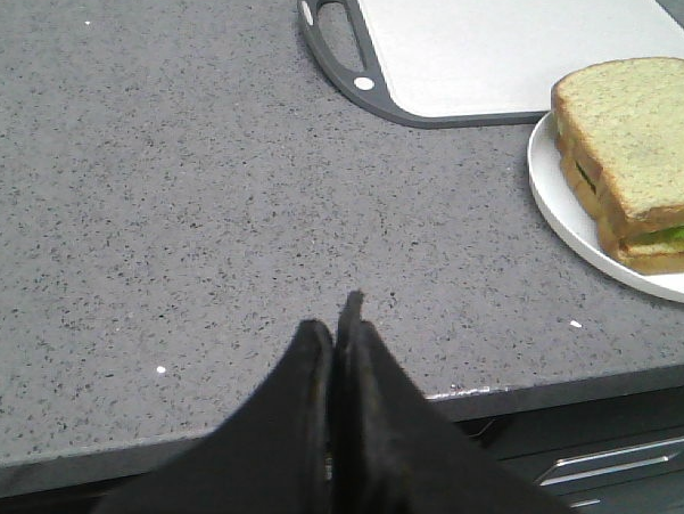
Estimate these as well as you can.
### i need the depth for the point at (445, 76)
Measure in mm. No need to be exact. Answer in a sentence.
The picture puts the point at (445, 76) at a depth of 444 millimeters.

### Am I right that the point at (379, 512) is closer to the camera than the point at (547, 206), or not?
yes

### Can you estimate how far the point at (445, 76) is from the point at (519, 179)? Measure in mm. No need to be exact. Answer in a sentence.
The vector from the point at (519, 179) to the point at (445, 76) has a length of 114 millimeters.

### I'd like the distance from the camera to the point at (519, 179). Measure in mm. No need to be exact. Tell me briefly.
The depth of the point at (519, 179) is 388 millimeters.

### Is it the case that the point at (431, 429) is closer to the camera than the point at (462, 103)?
yes

